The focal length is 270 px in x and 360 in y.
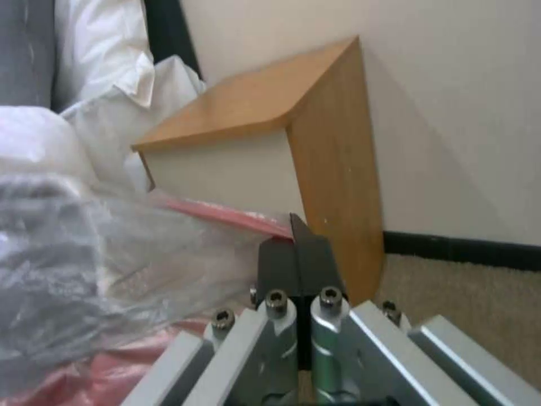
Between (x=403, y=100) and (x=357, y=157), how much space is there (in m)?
0.147

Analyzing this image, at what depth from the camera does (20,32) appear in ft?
1.896

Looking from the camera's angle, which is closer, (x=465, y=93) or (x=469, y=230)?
(x=465, y=93)

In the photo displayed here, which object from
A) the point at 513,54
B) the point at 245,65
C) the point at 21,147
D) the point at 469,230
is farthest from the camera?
the point at 245,65

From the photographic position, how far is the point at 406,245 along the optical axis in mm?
745

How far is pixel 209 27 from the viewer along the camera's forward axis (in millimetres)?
776

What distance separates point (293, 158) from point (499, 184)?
487 mm

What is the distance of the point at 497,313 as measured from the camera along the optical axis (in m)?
0.565

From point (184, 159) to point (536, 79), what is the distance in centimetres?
63.9

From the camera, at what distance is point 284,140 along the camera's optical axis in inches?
15.20

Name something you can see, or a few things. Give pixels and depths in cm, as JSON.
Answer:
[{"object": "nightstand", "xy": [332, 169], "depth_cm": 48.4}]

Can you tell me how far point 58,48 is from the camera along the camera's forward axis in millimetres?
670

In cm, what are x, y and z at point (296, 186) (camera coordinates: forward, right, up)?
(41.5, 4.0, 2.0)

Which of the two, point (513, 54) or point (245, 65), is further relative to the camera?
point (245, 65)

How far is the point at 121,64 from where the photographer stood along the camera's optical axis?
0.668 metres

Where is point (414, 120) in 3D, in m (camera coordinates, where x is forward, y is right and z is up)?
(0.608, 0.322, 0.140)

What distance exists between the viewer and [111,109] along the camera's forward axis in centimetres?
62.7

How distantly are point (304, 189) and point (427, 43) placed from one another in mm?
362
